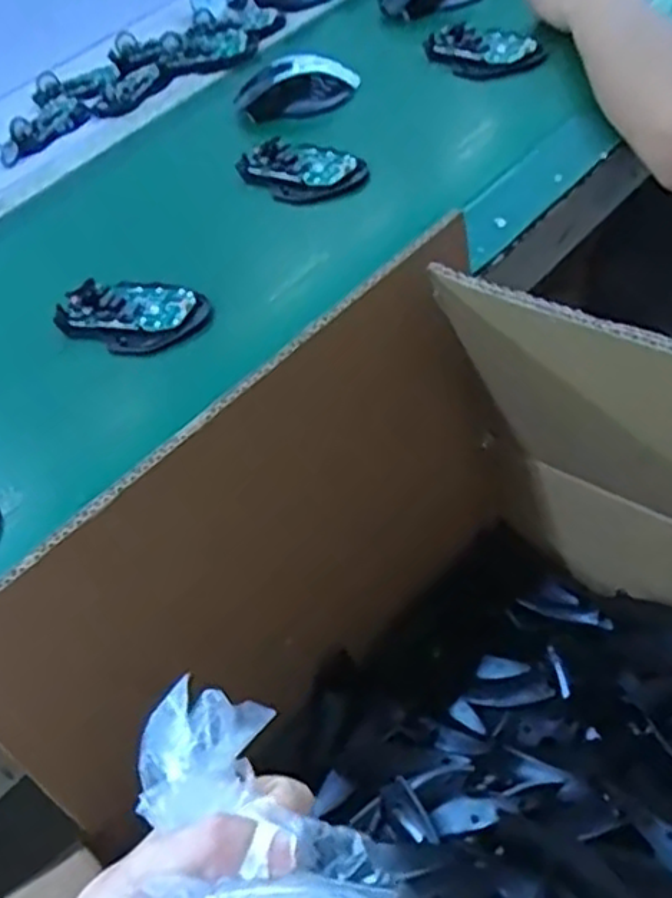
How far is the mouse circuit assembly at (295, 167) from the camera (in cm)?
66.3
